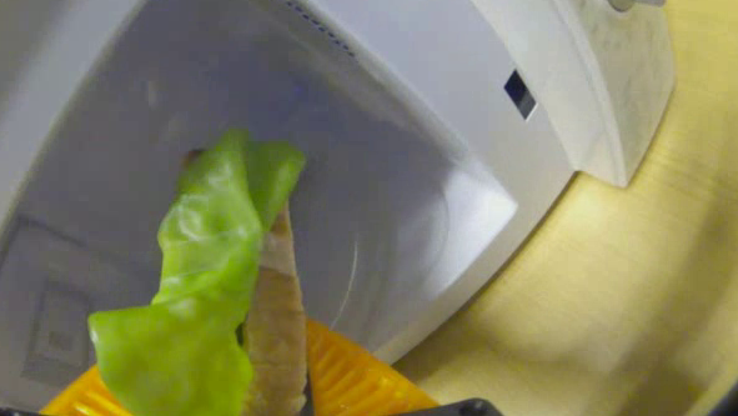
Query: What is the depth value of the spot at pixel [69, 415]? Roughly is fine.
Result: Approx. 6 centimeters
Query: What is the depth value of the spot at pixel [460, 119]? Roughly is fine.
Result: Approx. 14 centimeters
Query: What is the depth value of the spot at pixel [257, 370]? Roughly is fine.
Result: Approx. 9 centimeters
Query: What is the depth value of the spot at pixel [24, 140]? Roughly is fine.
Result: Approx. 6 centimeters
Query: What is the depth value of the spot at pixel [56, 75]? Roughly is fine.
Result: Approx. 6 centimeters
Query: What is the depth value of the spot at pixel [417, 385]? Roughly is fine.
Result: Approx. 22 centimeters
Query: Let me check the distance from the spot at pixel [24, 140] to the spot at pixel [446, 342]. Roughly is fine.
Result: Approx. 23 centimeters
